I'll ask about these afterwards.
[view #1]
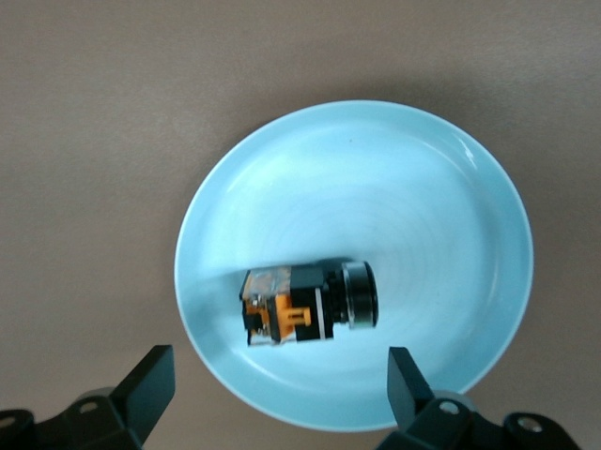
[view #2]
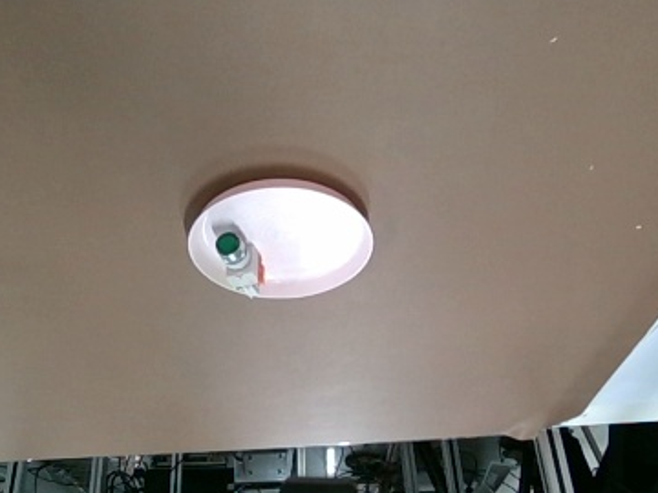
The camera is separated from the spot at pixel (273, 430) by 1133 millimeters.
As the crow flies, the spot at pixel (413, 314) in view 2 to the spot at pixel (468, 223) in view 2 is 181 millimeters.
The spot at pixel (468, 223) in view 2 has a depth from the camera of 728 millimeters.
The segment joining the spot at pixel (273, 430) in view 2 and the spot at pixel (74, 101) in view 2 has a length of 697 millimeters.
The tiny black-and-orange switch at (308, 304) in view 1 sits 171 millimeters from the camera.
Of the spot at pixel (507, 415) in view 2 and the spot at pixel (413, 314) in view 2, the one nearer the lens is the spot at pixel (413, 314) in view 2.
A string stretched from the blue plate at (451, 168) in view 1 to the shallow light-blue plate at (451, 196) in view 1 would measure 15 millimeters.
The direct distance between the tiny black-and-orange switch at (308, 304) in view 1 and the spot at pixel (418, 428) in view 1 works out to 85 millimeters.
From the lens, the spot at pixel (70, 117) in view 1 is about 184 millimeters away.
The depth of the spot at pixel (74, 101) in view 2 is 578 millimeters.
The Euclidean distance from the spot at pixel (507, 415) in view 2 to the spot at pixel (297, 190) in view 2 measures 673 millimeters.
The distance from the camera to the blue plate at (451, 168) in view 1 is 184 millimeters.
